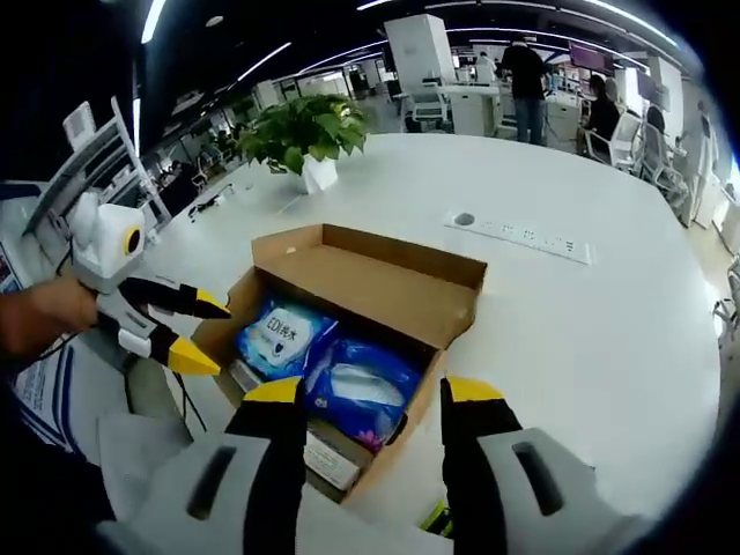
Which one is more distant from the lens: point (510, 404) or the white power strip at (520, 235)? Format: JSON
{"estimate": "white power strip at (520, 235)"}
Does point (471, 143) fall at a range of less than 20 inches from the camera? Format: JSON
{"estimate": false}
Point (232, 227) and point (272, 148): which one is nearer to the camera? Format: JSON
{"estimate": "point (272, 148)"}
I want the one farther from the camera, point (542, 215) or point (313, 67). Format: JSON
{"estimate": "point (313, 67)"}
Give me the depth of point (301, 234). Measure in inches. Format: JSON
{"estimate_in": 16.0}
